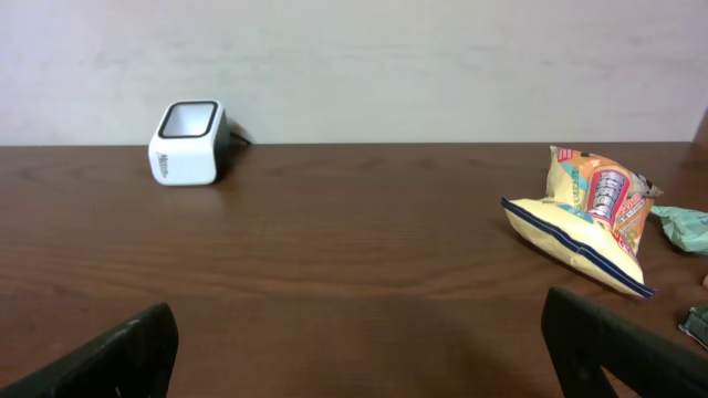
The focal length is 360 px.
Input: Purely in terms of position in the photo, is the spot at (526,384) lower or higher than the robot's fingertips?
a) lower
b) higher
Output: a
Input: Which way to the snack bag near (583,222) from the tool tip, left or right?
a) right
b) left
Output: a
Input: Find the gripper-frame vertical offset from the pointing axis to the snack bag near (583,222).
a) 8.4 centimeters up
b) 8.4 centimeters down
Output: b
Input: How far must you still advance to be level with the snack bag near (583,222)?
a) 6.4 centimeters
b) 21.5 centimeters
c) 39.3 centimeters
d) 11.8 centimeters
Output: b
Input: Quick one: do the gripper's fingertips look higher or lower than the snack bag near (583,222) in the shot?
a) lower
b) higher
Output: a
